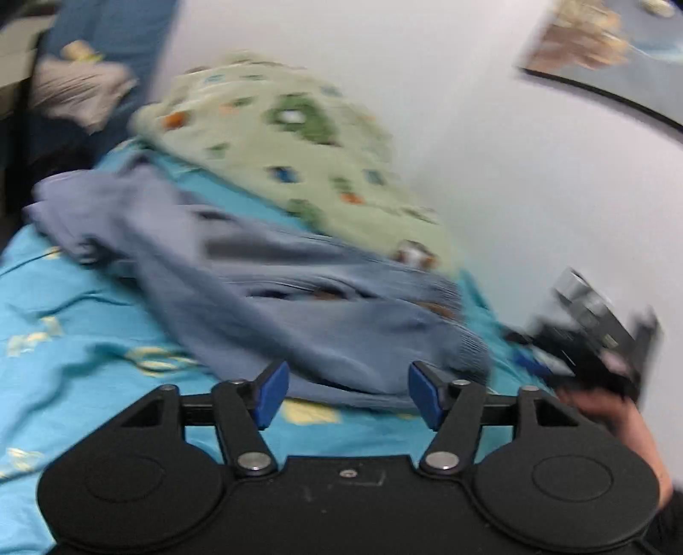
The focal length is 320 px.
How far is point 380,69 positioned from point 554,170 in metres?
0.77

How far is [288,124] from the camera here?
2.170ft

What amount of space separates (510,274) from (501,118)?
599mm

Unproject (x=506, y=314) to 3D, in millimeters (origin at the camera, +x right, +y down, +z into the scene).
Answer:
(434, 58, 799)

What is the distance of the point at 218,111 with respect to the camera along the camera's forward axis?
1.943 ft

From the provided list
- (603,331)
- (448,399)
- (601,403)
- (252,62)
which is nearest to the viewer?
(448,399)

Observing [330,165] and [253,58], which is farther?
[253,58]

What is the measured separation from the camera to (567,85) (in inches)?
25.94

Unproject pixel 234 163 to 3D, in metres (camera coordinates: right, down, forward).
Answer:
(-0.239, -0.270, 0.592)

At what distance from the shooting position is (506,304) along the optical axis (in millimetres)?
806

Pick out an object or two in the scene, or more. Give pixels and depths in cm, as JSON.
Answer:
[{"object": "turquoise bedsheet", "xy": [77, 333], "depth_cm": 22.7}, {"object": "white wall", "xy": [491, 150], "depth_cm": 96.6}]

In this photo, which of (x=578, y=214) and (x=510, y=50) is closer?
(x=578, y=214)

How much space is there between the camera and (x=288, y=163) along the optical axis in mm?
641

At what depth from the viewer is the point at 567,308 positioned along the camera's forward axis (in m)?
0.62

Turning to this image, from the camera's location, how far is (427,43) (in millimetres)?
963

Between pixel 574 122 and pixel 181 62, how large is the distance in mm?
1360

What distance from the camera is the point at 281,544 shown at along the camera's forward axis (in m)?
0.04

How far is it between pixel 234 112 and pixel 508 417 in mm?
755
